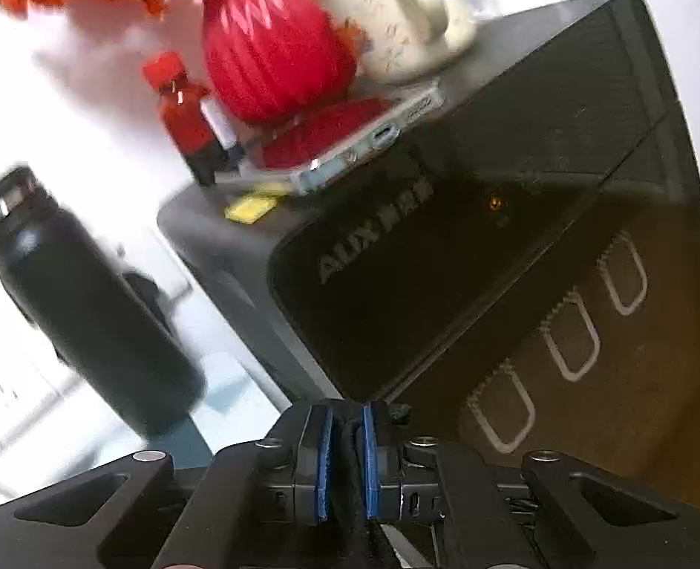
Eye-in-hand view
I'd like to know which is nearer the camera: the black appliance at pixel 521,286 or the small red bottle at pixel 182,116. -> The black appliance is in front.
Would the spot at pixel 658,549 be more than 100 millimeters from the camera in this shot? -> Nope.
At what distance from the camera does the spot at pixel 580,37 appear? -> Its depth is about 287 millimeters.
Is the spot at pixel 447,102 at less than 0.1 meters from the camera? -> Nope.
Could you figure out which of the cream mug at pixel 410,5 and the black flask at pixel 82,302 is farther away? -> The black flask is more distant.
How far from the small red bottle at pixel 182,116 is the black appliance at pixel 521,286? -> About 263 millimeters apart.
